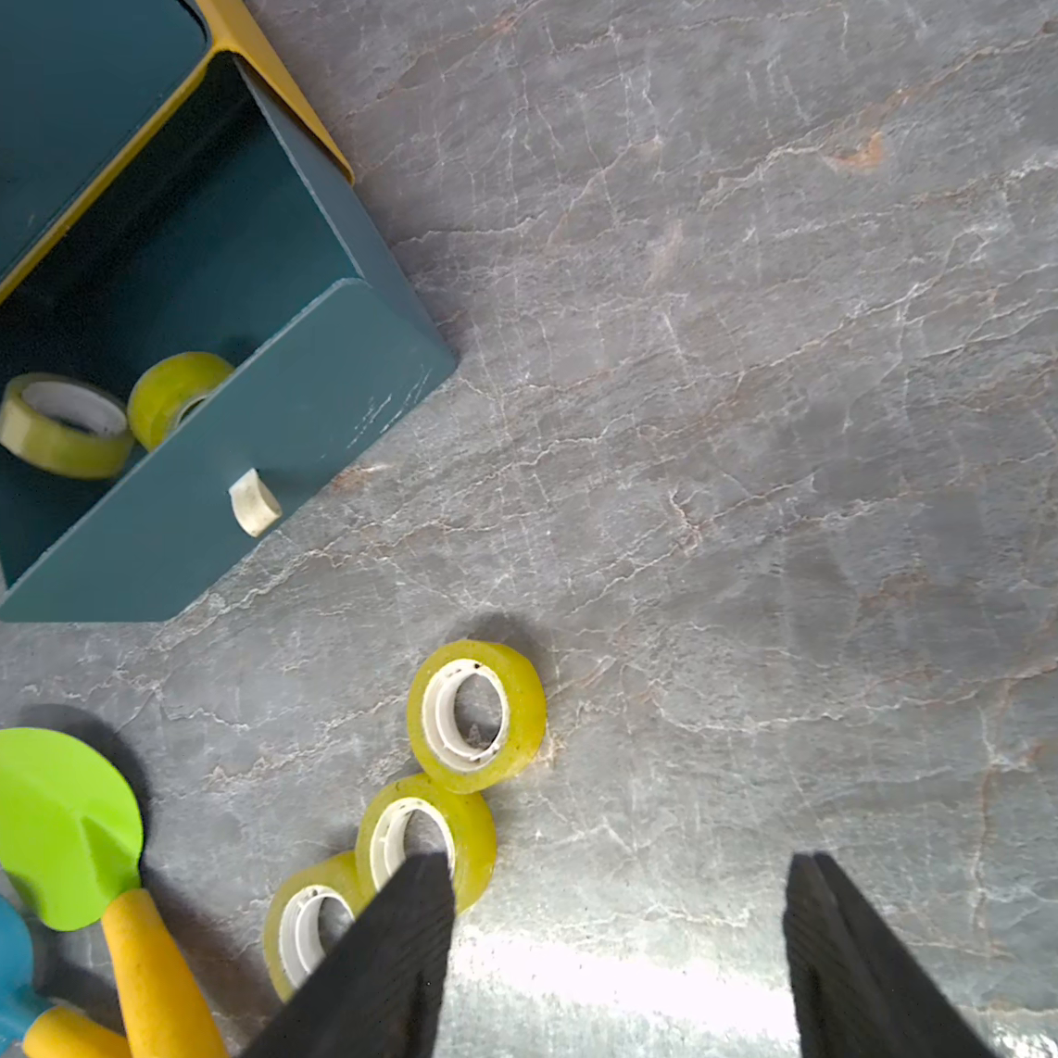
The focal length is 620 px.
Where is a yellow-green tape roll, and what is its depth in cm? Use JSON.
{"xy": [461, 766], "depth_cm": 21.9}
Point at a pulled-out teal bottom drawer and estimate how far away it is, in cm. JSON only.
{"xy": [227, 252], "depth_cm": 31.4}
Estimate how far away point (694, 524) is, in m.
0.225
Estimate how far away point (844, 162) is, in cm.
23.1
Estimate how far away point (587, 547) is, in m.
0.236
